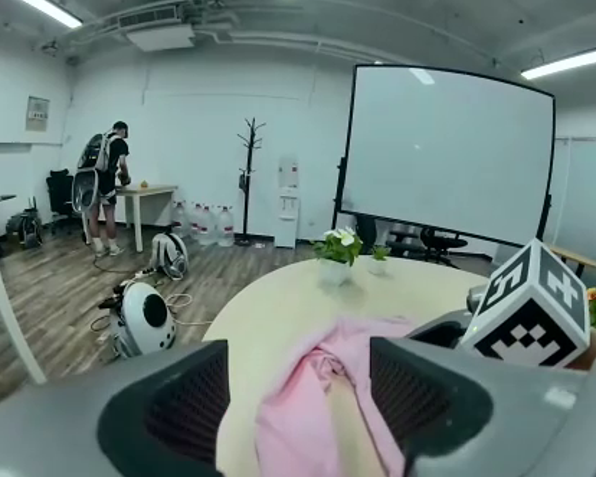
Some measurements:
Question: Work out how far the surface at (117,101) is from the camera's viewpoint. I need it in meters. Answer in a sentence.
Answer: Measured from the camera, the surface at (117,101) is 2.6 metres away.

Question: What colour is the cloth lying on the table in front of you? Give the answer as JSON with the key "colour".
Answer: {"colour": "pink"}

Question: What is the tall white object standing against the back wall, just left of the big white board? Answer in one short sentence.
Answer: It is a water dispenser.

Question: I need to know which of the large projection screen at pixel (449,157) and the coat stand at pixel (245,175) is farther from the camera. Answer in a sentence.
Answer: Checking the large projection screen at pixel (449,157) against the coat stand at pixel (245,175), the farther from the camera turns out to be the coat stand.

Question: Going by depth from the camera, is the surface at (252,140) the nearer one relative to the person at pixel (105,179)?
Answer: no

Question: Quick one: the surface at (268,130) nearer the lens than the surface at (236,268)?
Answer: no

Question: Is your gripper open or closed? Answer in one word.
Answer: Open

